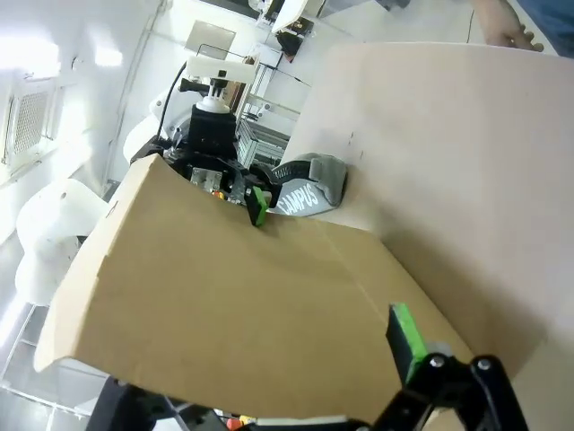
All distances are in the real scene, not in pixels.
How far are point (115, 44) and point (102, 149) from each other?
1.81 metres

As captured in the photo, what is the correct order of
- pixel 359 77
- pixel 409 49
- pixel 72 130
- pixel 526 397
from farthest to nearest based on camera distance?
pixel 72 130 > pixel 359 77 > pixel 409 49 > pixel 526 397

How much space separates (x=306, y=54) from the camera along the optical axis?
12.527 ft

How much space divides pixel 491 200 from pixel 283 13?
1.57 meters

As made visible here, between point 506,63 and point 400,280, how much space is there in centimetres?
24.3

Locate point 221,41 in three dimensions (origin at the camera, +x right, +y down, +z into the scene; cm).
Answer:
(-111.4, -305.7, 481.6)

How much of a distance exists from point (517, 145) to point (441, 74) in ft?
0.51

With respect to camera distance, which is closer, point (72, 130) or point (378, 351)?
point (378, 351)

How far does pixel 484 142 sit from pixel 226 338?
0.905 feet

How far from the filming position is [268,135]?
2.41 m

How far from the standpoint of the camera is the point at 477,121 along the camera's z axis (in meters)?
0.27

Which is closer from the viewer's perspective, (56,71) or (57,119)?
(56,71)

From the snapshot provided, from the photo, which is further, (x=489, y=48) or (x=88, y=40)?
(x=88, y=40)

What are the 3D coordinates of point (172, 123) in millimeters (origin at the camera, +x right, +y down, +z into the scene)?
(-139, -121, 366)

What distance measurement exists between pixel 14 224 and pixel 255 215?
123.57 inches

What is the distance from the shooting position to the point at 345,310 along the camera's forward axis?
209 mm

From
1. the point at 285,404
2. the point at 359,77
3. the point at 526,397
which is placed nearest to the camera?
the point at 285,404

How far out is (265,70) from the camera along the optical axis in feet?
15.20

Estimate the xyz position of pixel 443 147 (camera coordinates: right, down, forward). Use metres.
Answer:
(0.166, -0.080, 0.311)

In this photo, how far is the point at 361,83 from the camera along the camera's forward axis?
0.52 m

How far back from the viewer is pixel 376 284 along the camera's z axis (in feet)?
0.86

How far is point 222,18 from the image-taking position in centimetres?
465.0

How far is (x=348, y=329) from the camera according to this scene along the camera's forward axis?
0.19 metres
